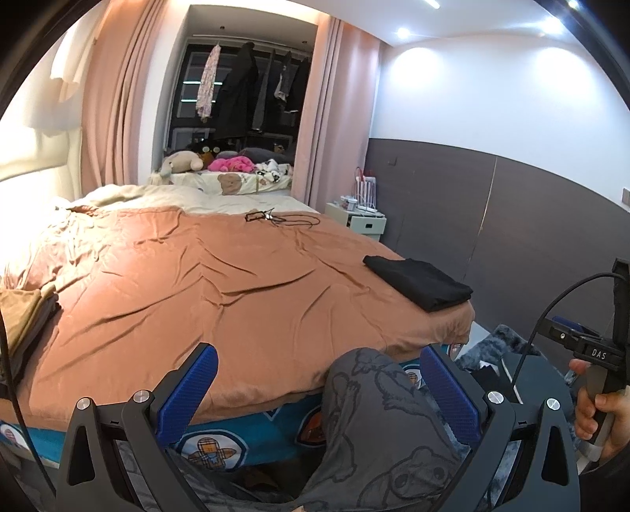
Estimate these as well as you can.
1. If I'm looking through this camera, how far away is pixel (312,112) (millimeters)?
1665 millimeters.
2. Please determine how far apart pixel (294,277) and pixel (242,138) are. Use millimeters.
2096 millimeters.
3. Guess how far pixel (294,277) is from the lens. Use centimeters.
69.1 centimeters.
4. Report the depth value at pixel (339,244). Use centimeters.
101.9 centimeters.
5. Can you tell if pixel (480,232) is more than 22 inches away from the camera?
Yep.
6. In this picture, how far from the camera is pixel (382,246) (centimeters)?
110.5 centimeters.
